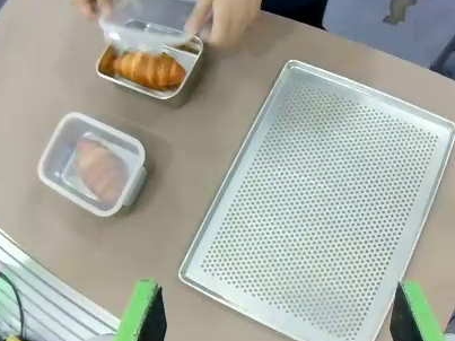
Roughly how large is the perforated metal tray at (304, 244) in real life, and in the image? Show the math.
Actual span ~ 40.7 cm
Opposite edges: (267, 324), (378, 92)
Span in the image = sqrt((378 - 267)**2 + (324 - 92)**2) = 257 px
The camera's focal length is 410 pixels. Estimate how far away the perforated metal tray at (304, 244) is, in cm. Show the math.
Distance = focal length * actual span / span in the image = 410 * 40.7 / 257 = 64.9 cm
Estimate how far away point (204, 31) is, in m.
0.615
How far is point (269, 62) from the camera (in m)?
0.693
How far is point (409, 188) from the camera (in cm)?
60.9
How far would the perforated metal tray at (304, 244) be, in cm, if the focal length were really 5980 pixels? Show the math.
Distance = focal length * actual span / span in the image = 5980 * 40.7 / 257 = 947.0 cm
